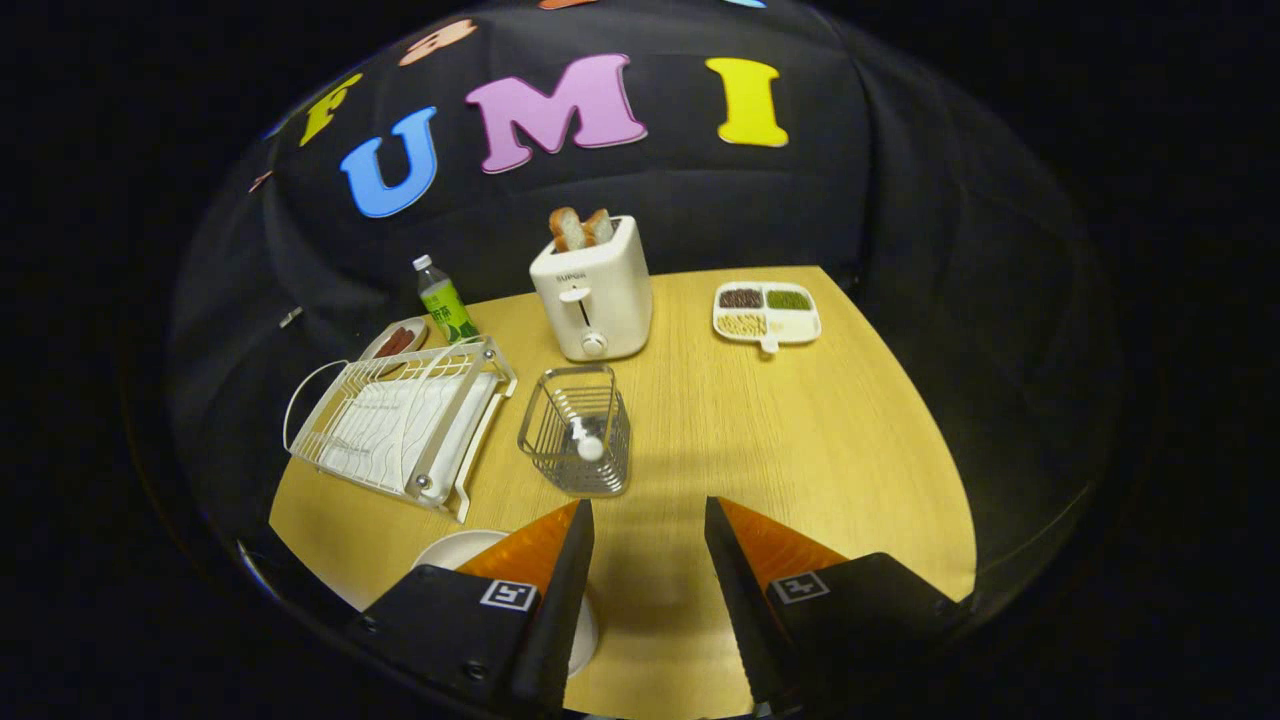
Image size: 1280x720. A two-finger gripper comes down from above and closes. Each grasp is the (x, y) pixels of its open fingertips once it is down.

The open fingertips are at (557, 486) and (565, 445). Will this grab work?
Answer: Yes

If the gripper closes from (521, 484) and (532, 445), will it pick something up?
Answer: No

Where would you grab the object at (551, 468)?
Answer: [[538, 484], [634, 450]]

